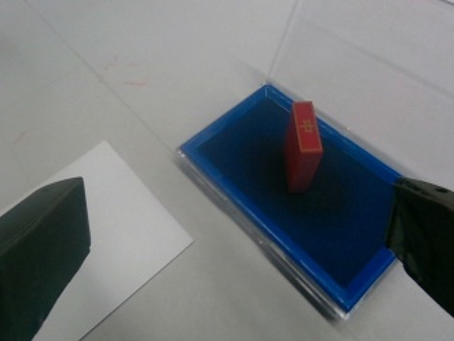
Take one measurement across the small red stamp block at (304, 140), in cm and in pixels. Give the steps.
Actual size ≈ 5.0 cm
Opposite edges: (304, 101), (304, 191)
Size in pixels = 191 − 101 = 90 px
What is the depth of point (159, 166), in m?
0.217
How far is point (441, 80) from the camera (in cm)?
23.4
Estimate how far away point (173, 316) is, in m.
0.166
